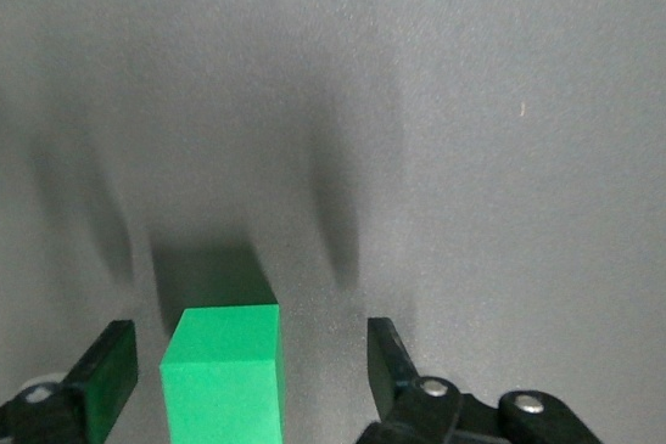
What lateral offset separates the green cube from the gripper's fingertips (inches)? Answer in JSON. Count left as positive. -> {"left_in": 0.3}
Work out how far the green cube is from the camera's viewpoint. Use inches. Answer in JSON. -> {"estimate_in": 5.4}
